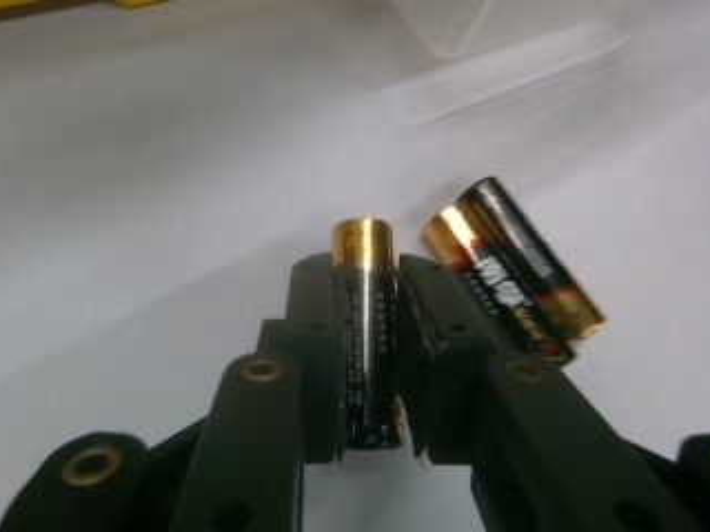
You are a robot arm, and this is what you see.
What's nearer the camera in this picture, pixel 222,63 or pixel 287,346?
[A] pixel 222,63 [B] pixel 287,346
=> B
What distance separates the single cylindrical battery located at 364,322 from the camera?
[A] 7.5 inches [B] 5.2 inches [C] 10.9 inches [D] 3.6 inches
=> D
What's the distance to pixel 691,149 from the camera position?
[A] 7.4 inches [B] 15.8 inches [C] 10.8 inches
=> A
Find out if pixel 147,386 is farther than 9 inches from the camera
[A] Yes [B] No
=> B
what's the real distance the single cylindrical battery located at 364,322 to pixel 222,63
[A] 4.1 inches [B] 1.9 inches
=> A
Next: pixel 61,351 or pixel 100,76, which is closer to the camera?
[A] pixel 100,76 [B] pixel 61,351
=> B
How far is pixel 691,149 away from pixel 100,76?
[A] 3.8 inches [B] 8.1 inches
=> B
Measure how far pixel 287,346 and pixel 116,309 are from each other.
[A] 1.2 inches [B] 0.3 inches [C] 2.3 inches [D] 0.6 inches
=> C
